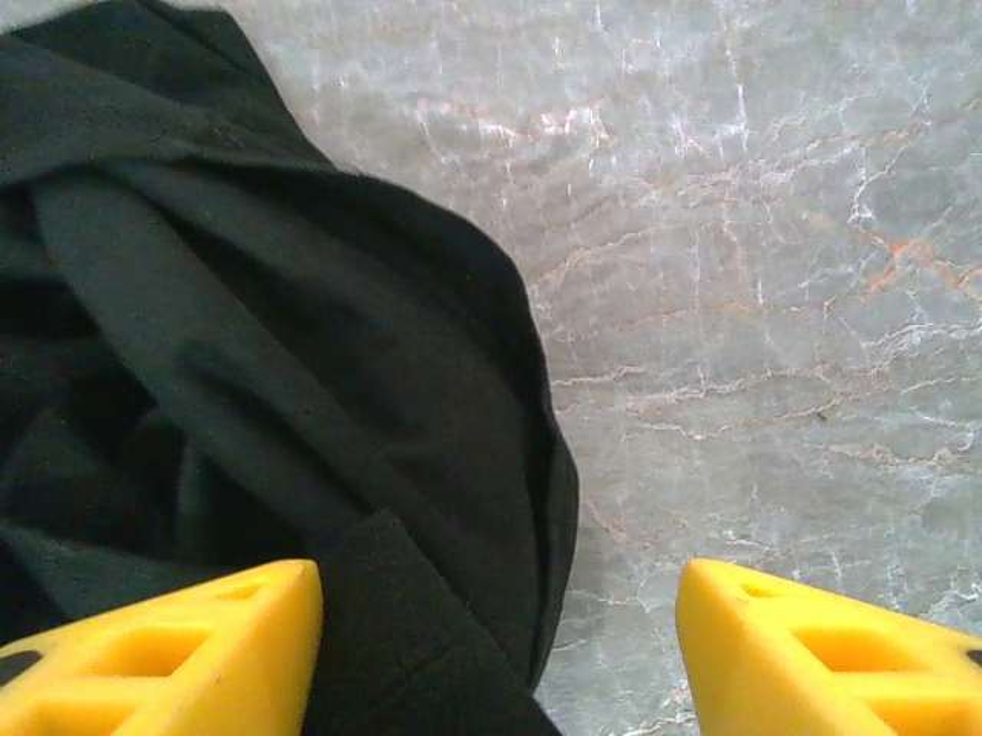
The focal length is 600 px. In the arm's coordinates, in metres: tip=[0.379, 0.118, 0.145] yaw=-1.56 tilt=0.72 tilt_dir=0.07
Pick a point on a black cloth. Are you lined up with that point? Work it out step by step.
Black cloth: at (270, 359)
Spot straight below the gripper: (509, 566)
Offset right in the image ≈ -0.049 m
Offset up in the image ≈ 0.044 m
Image right, in the arm's axes = (cos(yaw), sin(yaw)) = (cos(-1.56), sin(-1.56)) = (0.011, -1.000)
Image up, in the arm's axes = (-sin(yaw), cos(yaw)) = (1.000, 0.011)
Move = offset right × image right + offset up × image up = -0.049 × (0.011, -1.000) + 0.044 × (1.000, 0.011) = (0.043, 0.049) m
New position = tip + move = (0.379, 0.118) + (0.043, 0.049) = (0.422, 0.167) m
Length of the move = √(0.043² + 0.049²) = 0.065 m
Lined up (within 0.02 m)? 0.065 ≥ 0.02, so no
